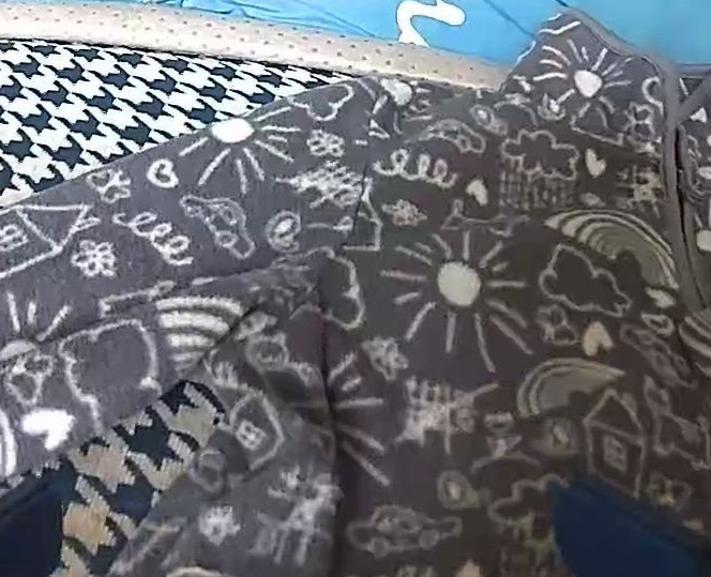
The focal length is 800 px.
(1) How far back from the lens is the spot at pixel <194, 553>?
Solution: 7.8in
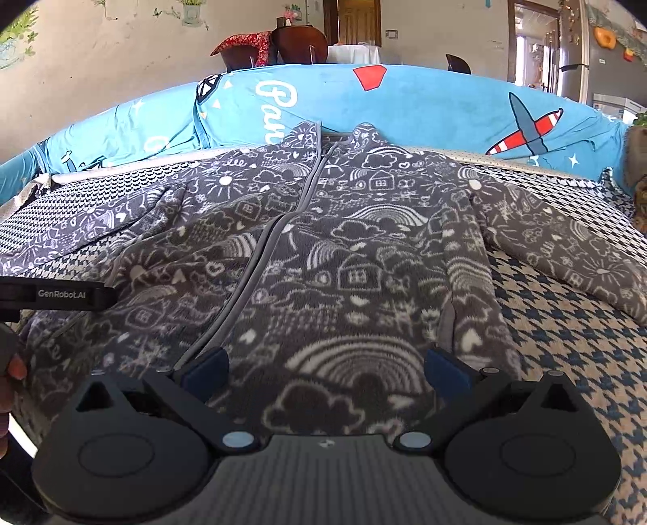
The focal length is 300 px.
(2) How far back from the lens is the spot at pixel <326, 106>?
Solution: 18.7in
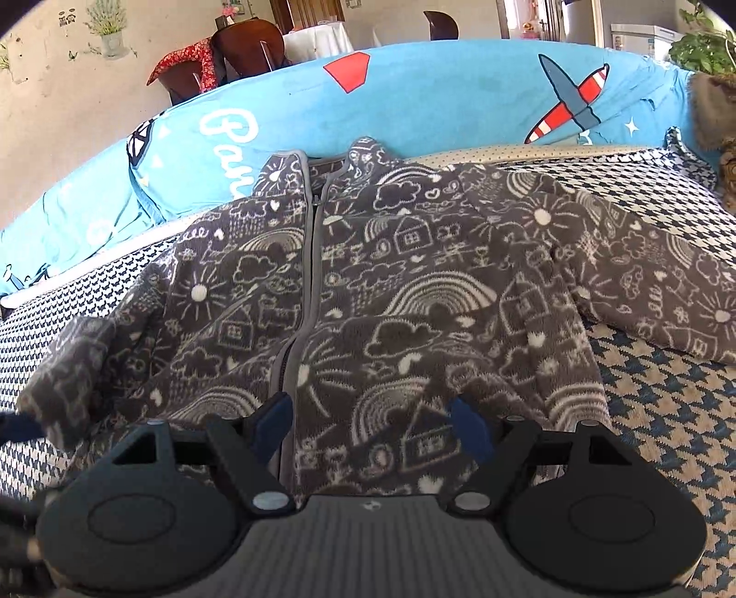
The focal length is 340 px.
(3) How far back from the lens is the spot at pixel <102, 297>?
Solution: 14.2in
